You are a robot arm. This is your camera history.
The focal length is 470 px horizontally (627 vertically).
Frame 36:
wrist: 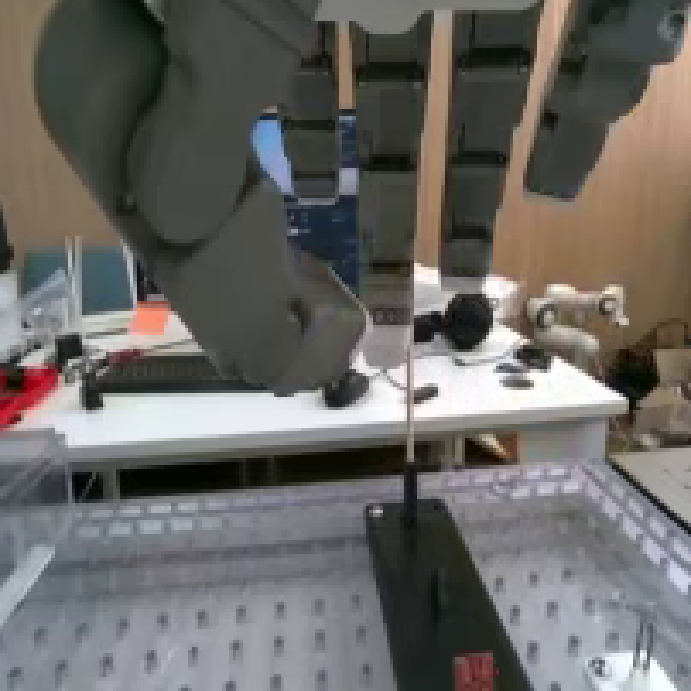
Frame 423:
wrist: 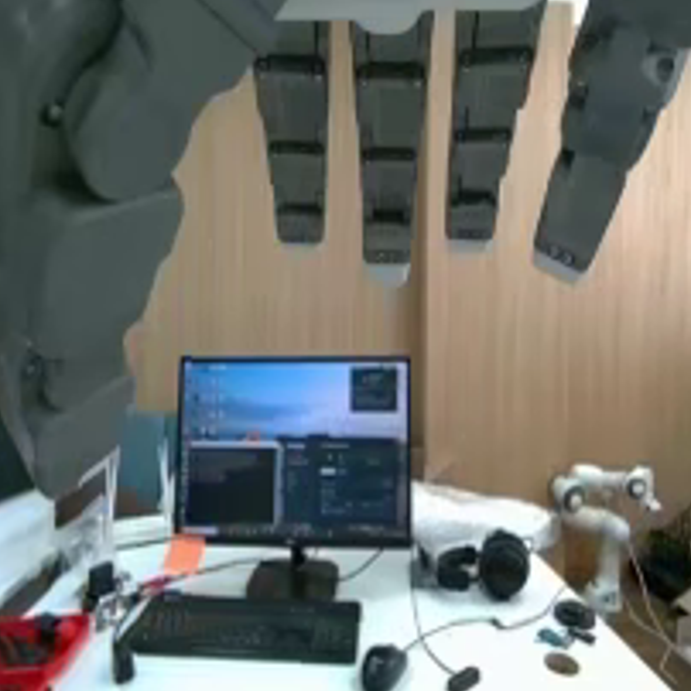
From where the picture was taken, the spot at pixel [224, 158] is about 2763 mm away.
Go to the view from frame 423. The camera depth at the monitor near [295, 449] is 1074 mm.
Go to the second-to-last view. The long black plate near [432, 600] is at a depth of 294 mm.
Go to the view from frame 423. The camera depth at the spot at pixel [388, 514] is 1040 mm.
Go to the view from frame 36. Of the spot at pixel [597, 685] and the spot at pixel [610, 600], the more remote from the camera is the spot at pixel [610, 600].
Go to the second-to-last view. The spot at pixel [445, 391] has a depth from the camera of 839 mm.
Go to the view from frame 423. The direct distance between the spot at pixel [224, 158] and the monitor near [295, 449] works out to 2052 mm.
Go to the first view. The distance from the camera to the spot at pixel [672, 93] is 2743 mm.
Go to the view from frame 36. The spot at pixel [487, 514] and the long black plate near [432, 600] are 116 mm apart.
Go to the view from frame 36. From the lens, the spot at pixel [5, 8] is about 2470 mm away.
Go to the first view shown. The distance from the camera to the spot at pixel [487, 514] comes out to 390 mm.
